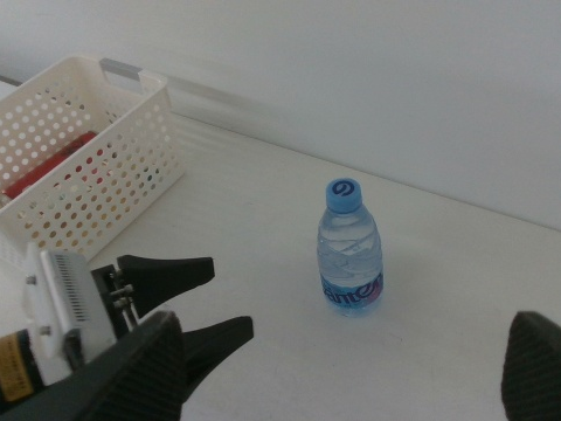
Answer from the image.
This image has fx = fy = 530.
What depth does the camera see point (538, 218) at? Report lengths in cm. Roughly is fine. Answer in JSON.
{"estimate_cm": 62}

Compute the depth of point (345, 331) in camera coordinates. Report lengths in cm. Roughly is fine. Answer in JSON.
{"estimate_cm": 56}

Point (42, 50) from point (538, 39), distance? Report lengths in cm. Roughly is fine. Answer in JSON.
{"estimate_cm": 82}

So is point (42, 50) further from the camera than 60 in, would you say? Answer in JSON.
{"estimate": false}

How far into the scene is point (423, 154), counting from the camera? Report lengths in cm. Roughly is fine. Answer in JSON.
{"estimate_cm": 66}

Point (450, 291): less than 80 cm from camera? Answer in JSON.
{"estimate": true}

